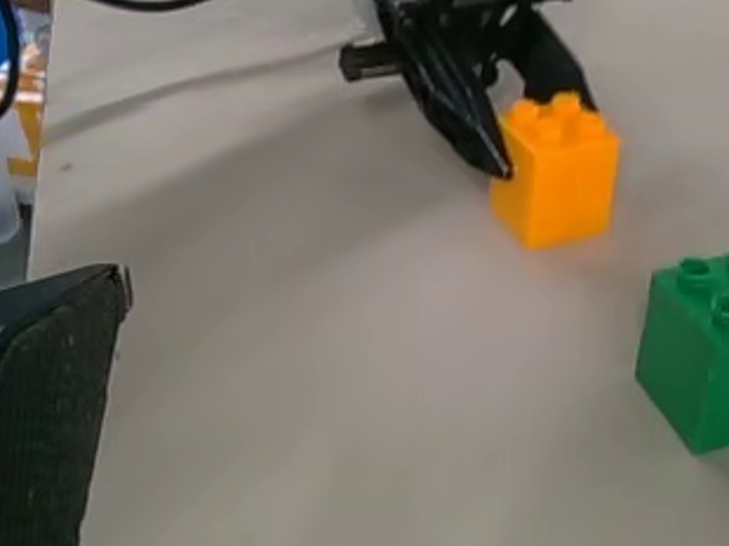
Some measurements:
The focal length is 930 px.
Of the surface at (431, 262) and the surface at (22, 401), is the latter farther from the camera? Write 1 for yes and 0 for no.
0
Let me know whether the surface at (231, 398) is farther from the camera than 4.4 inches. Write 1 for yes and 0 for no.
1
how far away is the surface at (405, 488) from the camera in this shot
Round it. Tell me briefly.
Depth: 9 inches.
